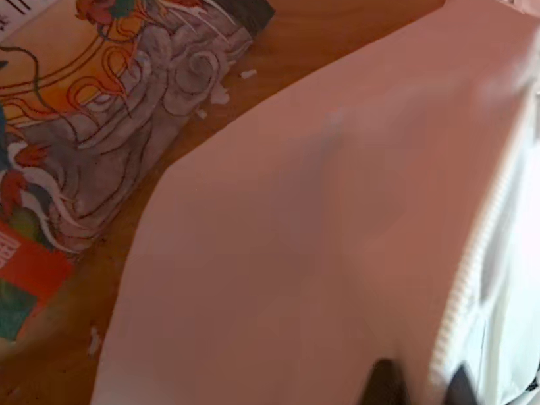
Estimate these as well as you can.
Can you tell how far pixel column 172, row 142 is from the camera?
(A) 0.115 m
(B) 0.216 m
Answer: B
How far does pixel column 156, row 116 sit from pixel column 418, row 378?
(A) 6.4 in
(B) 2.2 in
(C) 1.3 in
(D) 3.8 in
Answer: A
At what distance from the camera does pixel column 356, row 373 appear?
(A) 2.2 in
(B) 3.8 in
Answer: B
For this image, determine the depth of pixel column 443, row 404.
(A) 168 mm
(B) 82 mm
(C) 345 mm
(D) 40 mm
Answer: B
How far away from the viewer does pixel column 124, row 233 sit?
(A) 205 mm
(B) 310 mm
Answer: A
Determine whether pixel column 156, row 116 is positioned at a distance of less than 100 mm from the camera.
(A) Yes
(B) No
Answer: B
